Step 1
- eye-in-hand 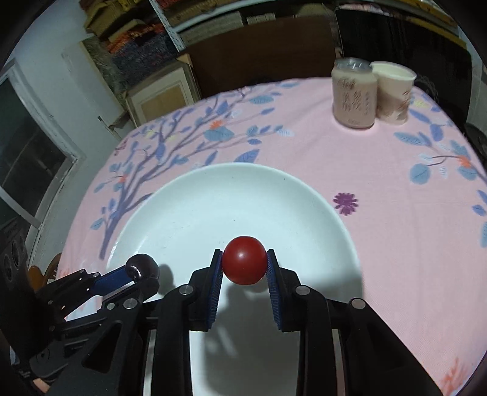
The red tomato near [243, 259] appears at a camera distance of 10.5cm.
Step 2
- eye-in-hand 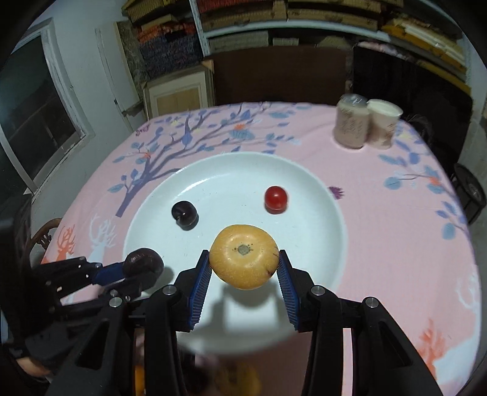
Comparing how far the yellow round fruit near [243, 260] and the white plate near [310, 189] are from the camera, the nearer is the yellow round fruit.
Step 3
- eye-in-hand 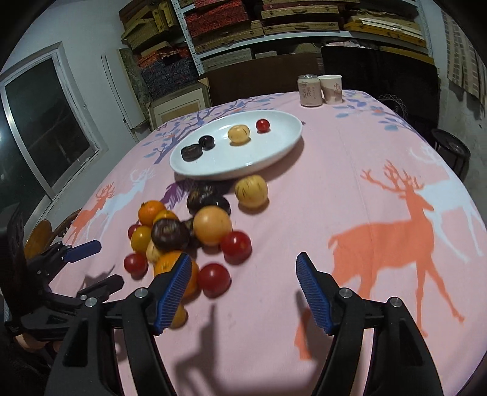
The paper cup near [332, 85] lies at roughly 39.1cm from the camera.
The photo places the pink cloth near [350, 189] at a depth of 21.2cm.
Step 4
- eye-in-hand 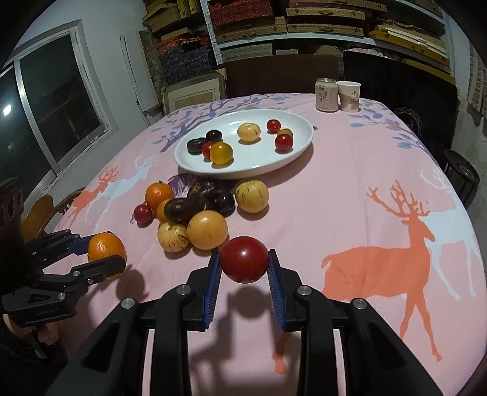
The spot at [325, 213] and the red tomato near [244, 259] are 14.2cm apart.
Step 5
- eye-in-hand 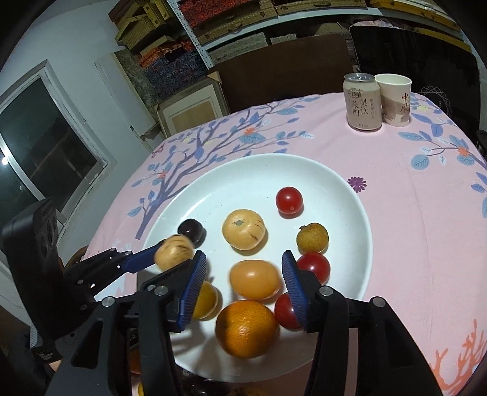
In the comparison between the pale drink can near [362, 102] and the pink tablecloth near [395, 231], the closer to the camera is the pink tablecloth.
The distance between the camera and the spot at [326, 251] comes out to 15.8cm.
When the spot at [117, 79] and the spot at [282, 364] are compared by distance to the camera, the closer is the spot at [282, 364].
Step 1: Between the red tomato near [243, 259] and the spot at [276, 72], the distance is 109.9cm.
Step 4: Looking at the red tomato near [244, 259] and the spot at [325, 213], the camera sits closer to the red tomato near [244, 259].
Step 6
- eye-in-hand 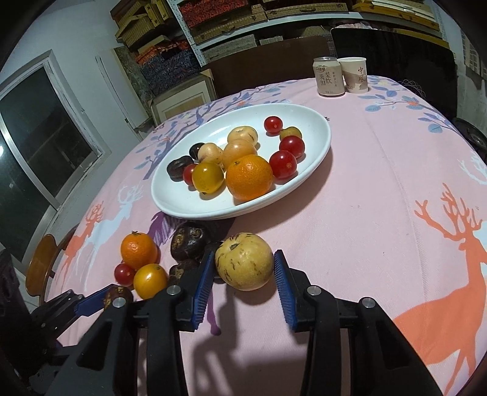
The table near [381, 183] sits 15.7cm from the camera.
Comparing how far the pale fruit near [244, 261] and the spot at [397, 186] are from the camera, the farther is the spot at [397, 186].
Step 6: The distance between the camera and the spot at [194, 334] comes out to 12.8cm.
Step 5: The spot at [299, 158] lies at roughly 21.2cm from the camera.
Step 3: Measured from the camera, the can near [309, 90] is 41.1cm away.
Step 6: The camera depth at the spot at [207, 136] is 32.5cm.
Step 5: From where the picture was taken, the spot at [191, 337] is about 14.8cm away.
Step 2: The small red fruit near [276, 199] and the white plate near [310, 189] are 4.7cm apart.
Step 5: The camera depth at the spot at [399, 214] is 14.9cm.
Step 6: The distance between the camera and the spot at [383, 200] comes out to 14.4cm.
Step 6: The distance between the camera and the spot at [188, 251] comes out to 16.6cm.
